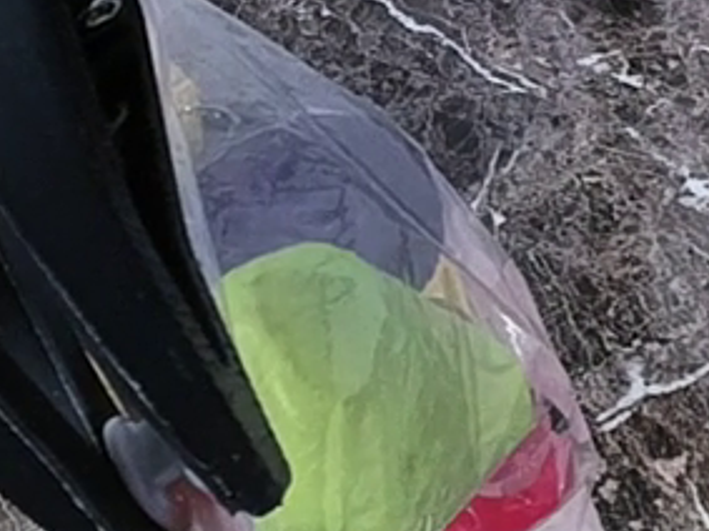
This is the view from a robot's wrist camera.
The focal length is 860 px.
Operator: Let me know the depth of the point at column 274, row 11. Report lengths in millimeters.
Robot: approx. 597mm
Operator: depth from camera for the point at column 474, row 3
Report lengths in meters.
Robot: approx. 0.551m
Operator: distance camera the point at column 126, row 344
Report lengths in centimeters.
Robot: approx. 7.4cm
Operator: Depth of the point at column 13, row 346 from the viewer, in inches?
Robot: approx. 3.8in
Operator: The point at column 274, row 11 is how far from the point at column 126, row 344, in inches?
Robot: approx. 21.9in
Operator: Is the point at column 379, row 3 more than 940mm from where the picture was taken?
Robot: no
